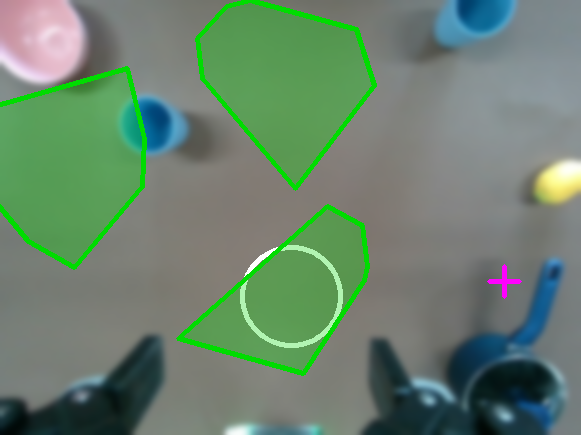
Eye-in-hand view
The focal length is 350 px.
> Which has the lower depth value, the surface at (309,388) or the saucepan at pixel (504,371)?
The saucepan at pixel (504,371), it seems.
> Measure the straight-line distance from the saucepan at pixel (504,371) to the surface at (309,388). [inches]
Around 13.8 inches, point to point.
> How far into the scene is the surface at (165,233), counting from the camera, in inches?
I'd estimate 24.7 inches.
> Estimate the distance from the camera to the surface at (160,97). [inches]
It's about 22.8 inches away.
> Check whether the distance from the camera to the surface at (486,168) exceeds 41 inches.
No.
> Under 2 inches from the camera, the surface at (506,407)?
No.
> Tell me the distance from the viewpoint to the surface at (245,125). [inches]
I'd estimate 23.1 inches.
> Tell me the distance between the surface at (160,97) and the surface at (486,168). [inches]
Close to 22.1 inches.
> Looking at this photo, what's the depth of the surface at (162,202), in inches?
It's about 24.3 inches away.
